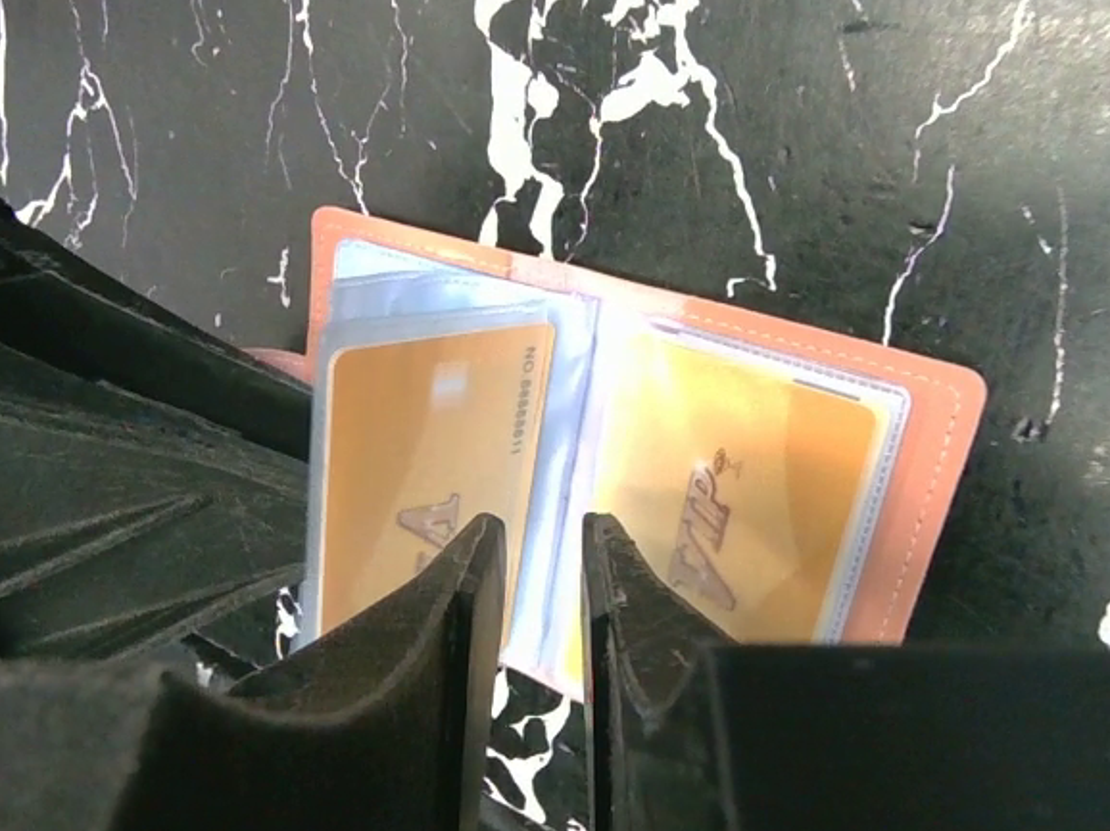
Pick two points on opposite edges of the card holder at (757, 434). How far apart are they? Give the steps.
Real span ≈ 11.4 cm
Edge pixels: (318, 417), (921, 569)
Apparent span = √((921 − 318)² + (569 − 417)²) = 622 px
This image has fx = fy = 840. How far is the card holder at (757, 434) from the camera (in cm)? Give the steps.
Distance from the camera = focal length × real span / apparent span = 840 × 11.4 / 622 = 15.4 cm
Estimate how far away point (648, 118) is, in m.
0.167
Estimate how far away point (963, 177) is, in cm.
14.3
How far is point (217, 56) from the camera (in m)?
0.218
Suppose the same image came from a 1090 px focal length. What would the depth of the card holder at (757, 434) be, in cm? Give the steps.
Distance from the camera = focal length × real span / apparent span = 1090 × 11.4 / 622 = 20.0 cm
